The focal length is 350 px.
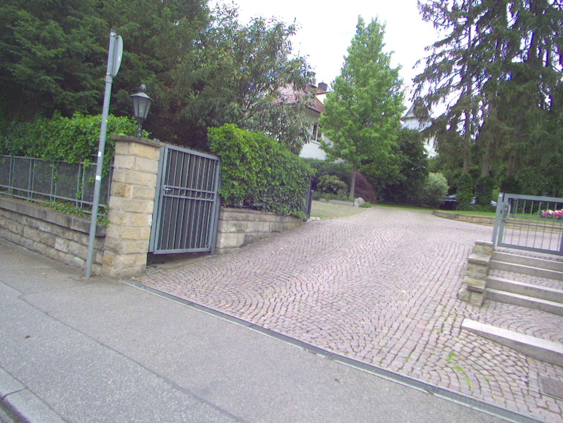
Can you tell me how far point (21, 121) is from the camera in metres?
7.34

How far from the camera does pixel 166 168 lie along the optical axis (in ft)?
19.4

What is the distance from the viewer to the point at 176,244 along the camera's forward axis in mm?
6282

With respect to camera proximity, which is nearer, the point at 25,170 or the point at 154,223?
the point at 154,223

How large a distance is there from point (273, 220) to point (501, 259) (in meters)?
4.97

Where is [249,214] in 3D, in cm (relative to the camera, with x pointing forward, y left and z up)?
(765, 70, -6)

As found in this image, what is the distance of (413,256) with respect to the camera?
700 cm

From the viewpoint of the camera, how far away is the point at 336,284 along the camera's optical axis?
18.2 ft

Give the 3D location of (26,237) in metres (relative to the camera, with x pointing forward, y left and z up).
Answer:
(6.89, 4.99, -0.49)

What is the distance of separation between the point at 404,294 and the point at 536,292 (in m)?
2.30

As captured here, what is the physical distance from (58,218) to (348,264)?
5.21 m

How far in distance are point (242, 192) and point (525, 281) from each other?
545 centimetres

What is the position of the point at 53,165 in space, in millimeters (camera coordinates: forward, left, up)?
(6565, 4238, 820)

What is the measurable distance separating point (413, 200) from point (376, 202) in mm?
9299

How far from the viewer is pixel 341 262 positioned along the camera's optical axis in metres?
6.62

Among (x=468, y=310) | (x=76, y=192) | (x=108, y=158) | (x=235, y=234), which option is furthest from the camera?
(x=235, y=234)

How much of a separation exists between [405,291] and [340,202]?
13.9 meters

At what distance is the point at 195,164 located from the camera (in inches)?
254

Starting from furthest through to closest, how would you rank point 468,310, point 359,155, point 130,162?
point 359,155 > point 130,162 > point 468,310

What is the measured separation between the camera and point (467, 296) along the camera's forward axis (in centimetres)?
501

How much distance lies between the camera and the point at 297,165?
890 centimetres

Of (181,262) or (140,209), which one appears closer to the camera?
(140,209)
